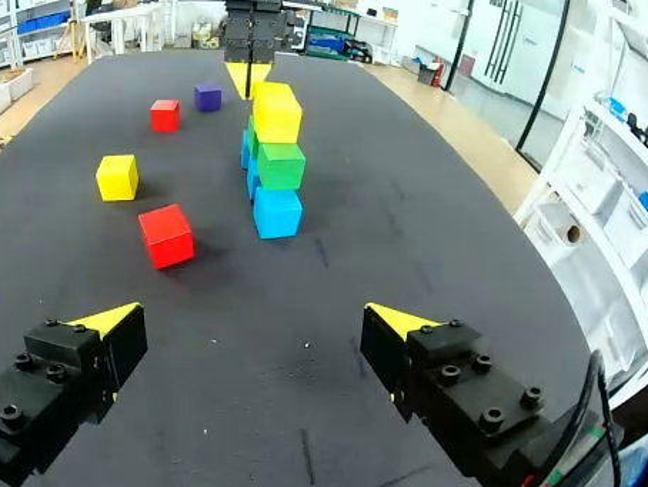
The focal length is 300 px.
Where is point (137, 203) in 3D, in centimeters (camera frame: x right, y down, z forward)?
(-15.8, -3.1, 22.1)

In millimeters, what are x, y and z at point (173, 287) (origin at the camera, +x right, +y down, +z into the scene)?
(-99, 32, 184)

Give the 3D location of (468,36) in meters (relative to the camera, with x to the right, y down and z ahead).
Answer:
(2.329, -2.846, 3.294)

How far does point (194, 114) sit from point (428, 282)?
0.34 metres

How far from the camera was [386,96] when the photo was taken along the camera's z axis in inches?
22.07

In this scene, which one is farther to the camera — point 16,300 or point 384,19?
point 384,19

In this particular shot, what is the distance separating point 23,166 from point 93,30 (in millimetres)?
2437

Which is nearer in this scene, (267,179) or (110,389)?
(110,389)

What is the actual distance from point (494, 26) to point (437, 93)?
1.39 metres

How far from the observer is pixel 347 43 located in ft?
11.76

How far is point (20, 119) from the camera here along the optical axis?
131.1 cm

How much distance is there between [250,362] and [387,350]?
106 millimetres

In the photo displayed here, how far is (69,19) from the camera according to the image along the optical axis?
1.91 metres

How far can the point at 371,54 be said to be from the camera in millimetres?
3775

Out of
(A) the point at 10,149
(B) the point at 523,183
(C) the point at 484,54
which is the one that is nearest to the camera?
(A) the point at 10,149

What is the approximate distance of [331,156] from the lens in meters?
0.34

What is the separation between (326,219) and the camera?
268mm

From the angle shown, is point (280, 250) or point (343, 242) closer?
point (280, 250)

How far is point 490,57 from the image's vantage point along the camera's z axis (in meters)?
3.11

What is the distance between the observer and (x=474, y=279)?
264mm

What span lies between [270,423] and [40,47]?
16.179 feet

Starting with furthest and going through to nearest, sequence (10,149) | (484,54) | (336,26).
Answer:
(336,26), (484,54), (10,149)

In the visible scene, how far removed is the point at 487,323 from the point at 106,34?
3.28m
